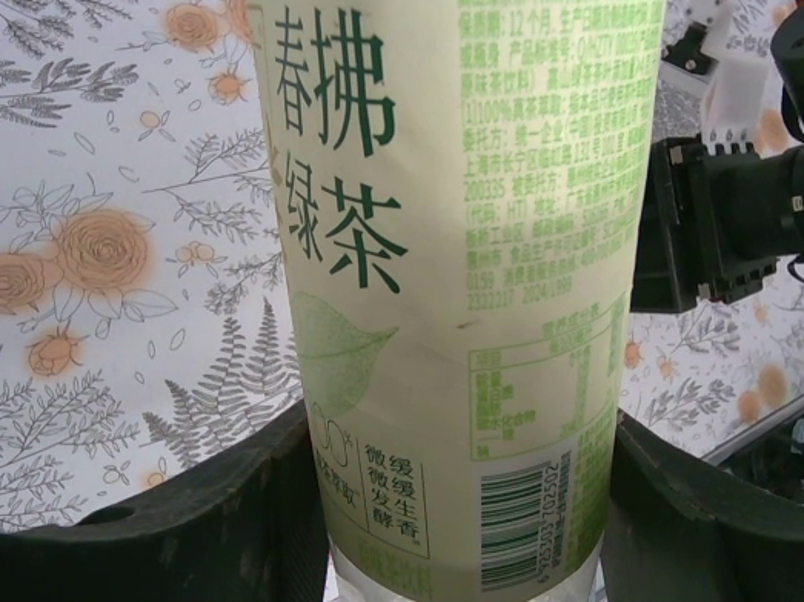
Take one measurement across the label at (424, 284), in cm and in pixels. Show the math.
Real size ≈ 4.7 cm
Edge pixels: (288, 284), (629, 284)
Apparent size = 629 − 288 = 341 px
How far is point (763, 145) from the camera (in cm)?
59.9
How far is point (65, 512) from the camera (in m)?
0.280
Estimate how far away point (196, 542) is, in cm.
7.1
